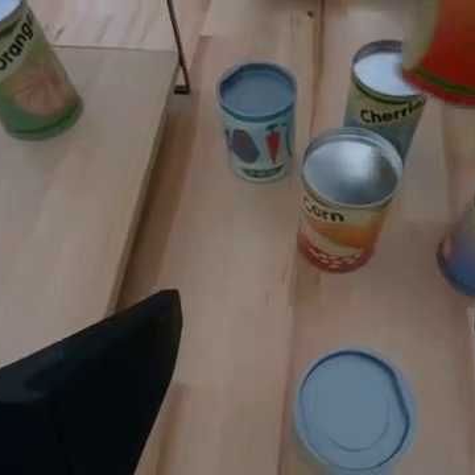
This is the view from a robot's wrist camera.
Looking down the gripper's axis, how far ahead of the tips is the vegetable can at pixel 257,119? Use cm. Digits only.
24.8
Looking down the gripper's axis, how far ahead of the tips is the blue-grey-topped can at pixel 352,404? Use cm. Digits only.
9.4
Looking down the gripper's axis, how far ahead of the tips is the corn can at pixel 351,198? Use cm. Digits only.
17.5
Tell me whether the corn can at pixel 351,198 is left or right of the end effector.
right
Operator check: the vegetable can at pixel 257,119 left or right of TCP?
left
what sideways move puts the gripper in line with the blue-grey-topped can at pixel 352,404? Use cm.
right: 1.9
